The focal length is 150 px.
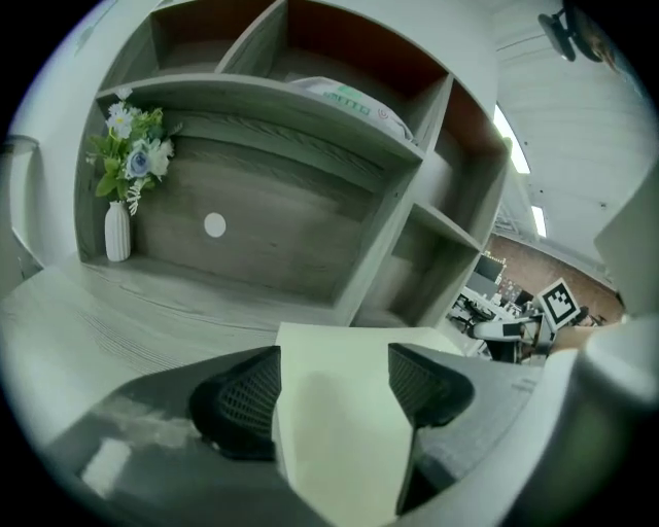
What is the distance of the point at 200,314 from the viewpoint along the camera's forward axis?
19.6 centimetres

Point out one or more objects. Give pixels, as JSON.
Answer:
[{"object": "board", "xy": [339, 432]}]

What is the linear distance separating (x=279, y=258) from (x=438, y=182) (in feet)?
1.430

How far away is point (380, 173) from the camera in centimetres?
28.3

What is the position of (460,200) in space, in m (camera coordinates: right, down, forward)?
(0.356, -0.192, 0.346)

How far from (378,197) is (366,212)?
0.149 feet

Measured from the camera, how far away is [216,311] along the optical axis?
21.8cm

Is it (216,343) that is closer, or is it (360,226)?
(216,343)

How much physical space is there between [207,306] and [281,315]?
0.436 ft

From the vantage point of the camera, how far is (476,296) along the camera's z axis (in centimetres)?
163.3

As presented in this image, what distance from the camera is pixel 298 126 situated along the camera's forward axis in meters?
0.201

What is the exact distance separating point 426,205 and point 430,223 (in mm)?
109

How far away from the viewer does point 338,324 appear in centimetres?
31.2

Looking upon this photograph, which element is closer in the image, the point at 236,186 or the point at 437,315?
the point at 236,186

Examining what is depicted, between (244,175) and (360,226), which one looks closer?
(244,175)

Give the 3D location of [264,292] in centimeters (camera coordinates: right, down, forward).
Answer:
(-15.2, 5.3, 31.7)

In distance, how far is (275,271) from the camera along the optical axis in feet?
1.085

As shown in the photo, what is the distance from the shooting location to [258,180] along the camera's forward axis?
0.253 m
